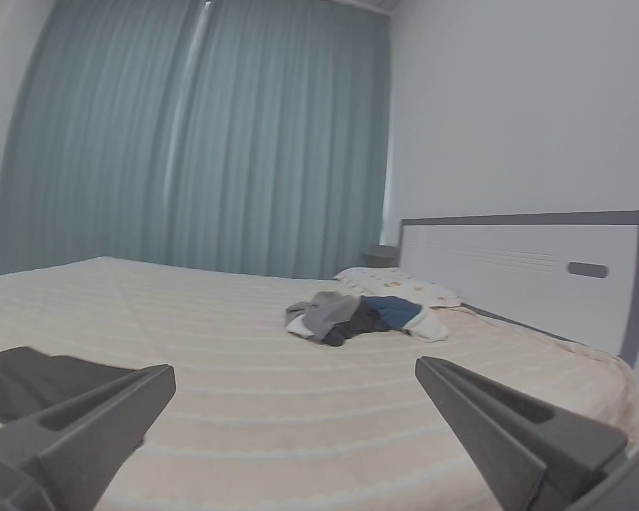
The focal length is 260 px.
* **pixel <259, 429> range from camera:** 34.4 centimeters
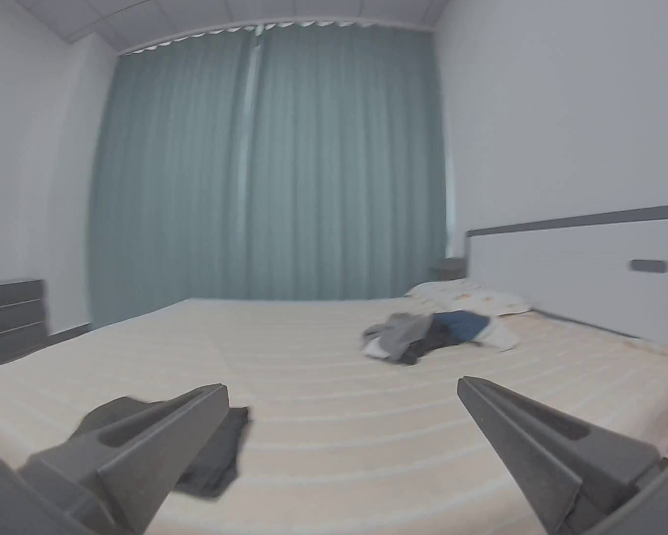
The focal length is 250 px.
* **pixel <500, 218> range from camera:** 133.2 centimeters
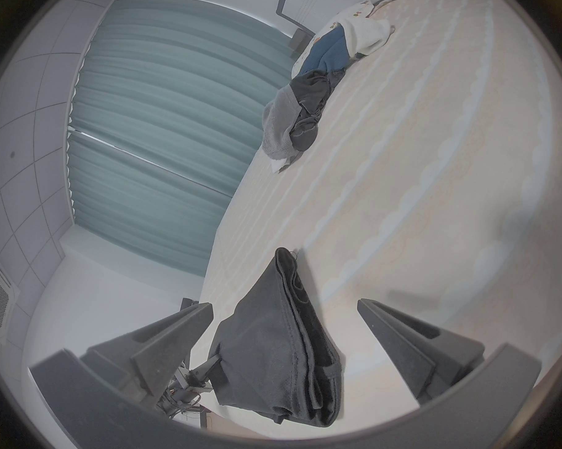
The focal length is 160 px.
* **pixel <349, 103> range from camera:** 23.9 centimeters
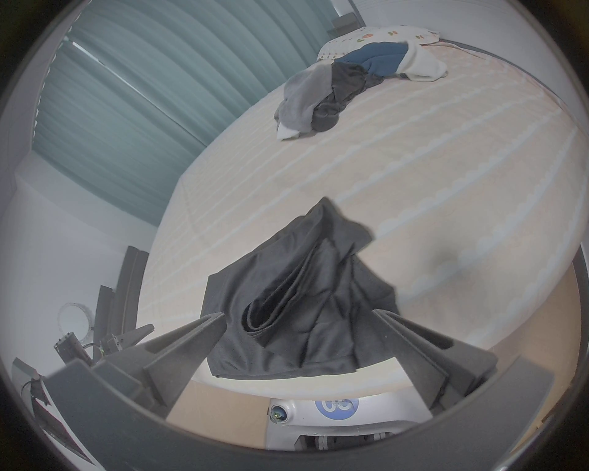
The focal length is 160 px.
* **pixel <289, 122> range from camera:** 31.1 centimeters
